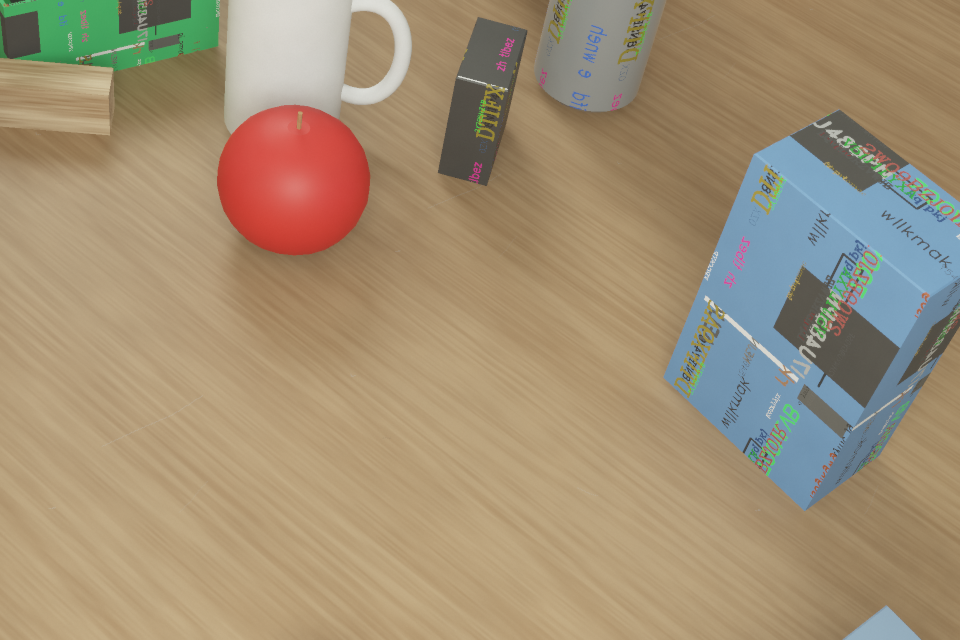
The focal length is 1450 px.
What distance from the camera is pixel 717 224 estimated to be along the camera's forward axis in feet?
2.883

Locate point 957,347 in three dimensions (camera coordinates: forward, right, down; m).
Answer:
(0.842, 0.277, 0.016)

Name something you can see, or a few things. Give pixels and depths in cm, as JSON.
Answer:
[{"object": "box", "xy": [822, 306], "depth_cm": 67.4}]

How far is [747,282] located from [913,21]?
0.444 metres

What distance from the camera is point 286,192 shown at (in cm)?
75.0

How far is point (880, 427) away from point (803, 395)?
52mm

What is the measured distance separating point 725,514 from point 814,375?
0.293 feet

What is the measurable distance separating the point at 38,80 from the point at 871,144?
1.503 ft

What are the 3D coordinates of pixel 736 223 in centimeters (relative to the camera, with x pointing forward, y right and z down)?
(69.6, 12.3, -4.6)

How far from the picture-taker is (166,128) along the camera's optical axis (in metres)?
0.856

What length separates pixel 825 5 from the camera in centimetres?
105.3

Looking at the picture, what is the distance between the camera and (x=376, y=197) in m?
0.846

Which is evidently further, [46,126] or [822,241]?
[46,126]

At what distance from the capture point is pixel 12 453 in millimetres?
692

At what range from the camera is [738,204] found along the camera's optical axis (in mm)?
689

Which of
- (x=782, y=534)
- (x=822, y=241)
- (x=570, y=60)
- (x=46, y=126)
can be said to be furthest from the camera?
(x=570, y=60)

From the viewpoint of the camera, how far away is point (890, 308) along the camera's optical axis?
643mm

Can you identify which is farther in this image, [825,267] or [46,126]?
[46,126]
